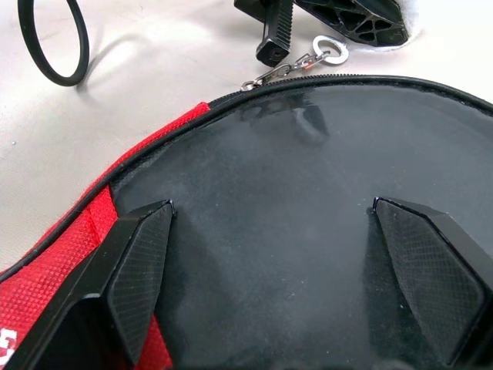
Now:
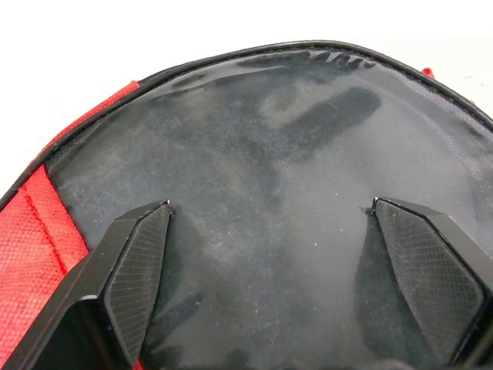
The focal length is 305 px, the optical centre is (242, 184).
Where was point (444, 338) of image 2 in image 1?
on the gripper
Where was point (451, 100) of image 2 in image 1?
out of view
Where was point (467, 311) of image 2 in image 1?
on the gripper
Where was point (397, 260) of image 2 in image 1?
on the gripper
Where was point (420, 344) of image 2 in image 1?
on the gripper
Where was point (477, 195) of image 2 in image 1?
out of view
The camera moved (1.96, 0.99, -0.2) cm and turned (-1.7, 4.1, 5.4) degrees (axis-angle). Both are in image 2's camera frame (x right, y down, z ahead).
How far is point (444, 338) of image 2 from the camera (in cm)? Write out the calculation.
Match in image 1: it moves with the camera, so can't triangulate
Estimated depth ~ 6.8 cm
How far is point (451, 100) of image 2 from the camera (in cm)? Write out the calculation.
Match in image 1: out of view, so can't triangulate
Estimated depth ~ 13.4 cm
